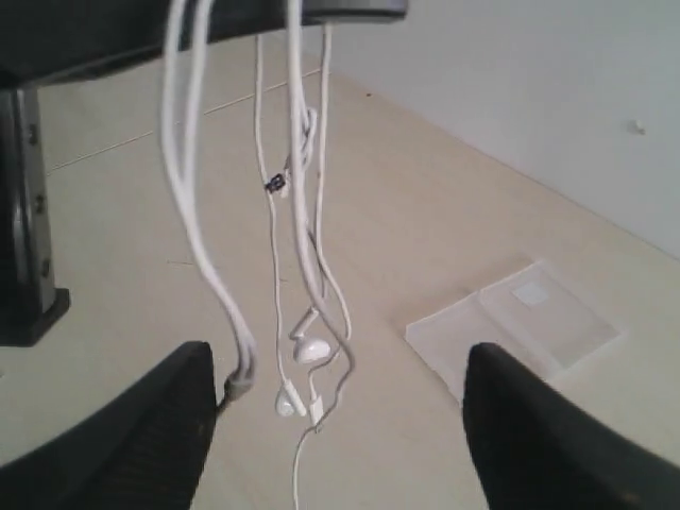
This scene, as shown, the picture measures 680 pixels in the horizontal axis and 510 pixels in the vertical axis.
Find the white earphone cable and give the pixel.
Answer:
(300, 213)

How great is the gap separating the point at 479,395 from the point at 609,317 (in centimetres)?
48.5

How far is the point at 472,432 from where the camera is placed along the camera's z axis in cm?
11.4

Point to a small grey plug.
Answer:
(236, 386)

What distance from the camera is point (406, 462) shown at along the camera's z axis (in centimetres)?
42.2

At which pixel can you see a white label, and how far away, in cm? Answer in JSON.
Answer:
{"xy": [528, 292], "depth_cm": 54.8}

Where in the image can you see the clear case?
(510, 324)

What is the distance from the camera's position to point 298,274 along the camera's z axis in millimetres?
572

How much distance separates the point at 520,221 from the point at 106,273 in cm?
47.8

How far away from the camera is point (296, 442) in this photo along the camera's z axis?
43.4cm

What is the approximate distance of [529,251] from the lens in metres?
0.59

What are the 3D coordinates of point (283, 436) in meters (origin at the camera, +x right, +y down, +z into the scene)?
(-0.046, 0.169, 0.439)

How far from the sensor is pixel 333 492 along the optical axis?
40.6 centimetres

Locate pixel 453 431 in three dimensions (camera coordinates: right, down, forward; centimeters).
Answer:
(9.6, 16.5, 44.1)

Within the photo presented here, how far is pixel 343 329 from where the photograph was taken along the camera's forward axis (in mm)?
518

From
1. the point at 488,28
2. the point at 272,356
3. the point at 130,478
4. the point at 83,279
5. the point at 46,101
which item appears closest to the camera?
the point at 130,478

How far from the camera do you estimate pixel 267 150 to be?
749 mm

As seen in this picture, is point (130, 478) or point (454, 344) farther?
point (454, 344)

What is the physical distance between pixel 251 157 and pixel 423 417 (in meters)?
0.43

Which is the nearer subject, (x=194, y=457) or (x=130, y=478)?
(x=130, y=478)

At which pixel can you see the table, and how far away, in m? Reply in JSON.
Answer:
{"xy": [425, 213], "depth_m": 0.646}

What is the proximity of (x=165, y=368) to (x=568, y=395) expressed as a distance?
0.45 meters
